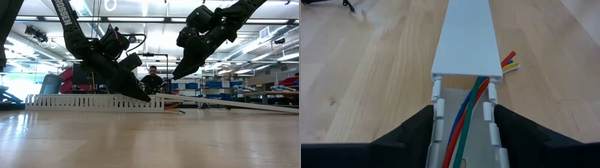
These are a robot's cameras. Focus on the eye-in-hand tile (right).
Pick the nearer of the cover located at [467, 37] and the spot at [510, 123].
spot at [510, 123]
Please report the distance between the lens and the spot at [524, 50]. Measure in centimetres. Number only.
18.6
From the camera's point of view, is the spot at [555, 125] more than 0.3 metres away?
nope
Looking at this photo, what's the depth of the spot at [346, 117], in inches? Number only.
5.6
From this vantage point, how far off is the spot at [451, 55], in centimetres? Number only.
11.7
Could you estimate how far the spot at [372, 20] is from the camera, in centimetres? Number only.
23.3
